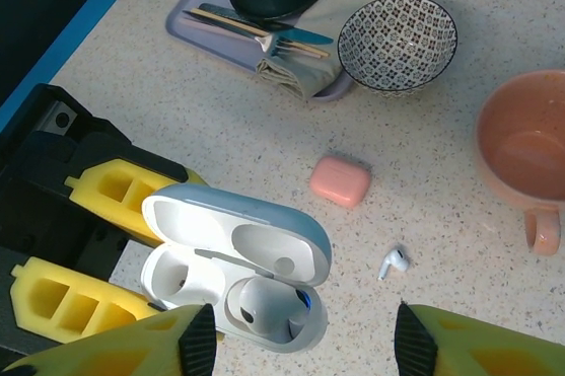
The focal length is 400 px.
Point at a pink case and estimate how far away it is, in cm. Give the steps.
Location: (340, 180)
Endpoints: (315, 169), (365, 193)
Apparent size = sqrt((365 - 315)**2 + (193 - 169)**2) = 55 px
Real size ~ 5.8 cm
Depth = focal length * real size / apparent size = 400 * 5.8 / 55 = 42.2 cm
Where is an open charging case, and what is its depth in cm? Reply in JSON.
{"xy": [238, 233], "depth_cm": 11.1}
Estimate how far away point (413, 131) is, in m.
0.423
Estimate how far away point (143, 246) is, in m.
0.461
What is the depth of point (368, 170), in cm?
42.0
